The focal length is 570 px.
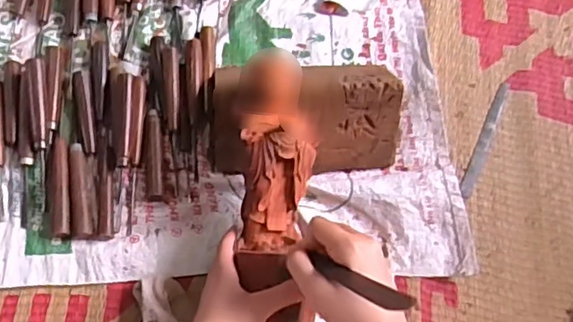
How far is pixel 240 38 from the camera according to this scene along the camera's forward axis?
71.6 cm

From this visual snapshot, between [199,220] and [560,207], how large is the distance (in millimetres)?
415

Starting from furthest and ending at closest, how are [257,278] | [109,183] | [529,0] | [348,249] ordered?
[529,0], [109,183], [257,278], [348,249]

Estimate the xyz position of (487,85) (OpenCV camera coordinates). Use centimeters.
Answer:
(24.5, -9.4, 74.1)

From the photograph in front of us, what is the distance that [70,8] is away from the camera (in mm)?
693

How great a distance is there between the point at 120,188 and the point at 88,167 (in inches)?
1.81

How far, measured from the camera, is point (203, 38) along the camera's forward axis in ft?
2.30

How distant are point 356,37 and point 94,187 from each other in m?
0.37

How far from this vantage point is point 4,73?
65.2cm

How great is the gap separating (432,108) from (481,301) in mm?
223

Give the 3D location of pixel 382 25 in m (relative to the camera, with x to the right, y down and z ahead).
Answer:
(0.119, -0.172, 0.740)

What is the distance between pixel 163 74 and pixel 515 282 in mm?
458

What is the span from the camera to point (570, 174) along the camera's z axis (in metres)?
0.72

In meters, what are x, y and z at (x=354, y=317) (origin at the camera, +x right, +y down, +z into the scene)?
(0.051, 0.120, 0.452)

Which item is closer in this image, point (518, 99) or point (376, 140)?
point (376, 140)

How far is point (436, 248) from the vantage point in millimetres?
655

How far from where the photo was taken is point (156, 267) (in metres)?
0.61

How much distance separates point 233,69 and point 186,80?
0.204 ft

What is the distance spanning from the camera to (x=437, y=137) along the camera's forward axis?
0.69m

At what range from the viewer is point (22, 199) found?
0.62 metres

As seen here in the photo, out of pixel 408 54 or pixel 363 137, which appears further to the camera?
pixel 408 54

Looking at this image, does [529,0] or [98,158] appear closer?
[98,158]

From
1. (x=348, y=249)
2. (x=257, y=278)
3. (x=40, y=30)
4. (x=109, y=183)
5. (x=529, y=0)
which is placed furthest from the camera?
(x=529, y=0)
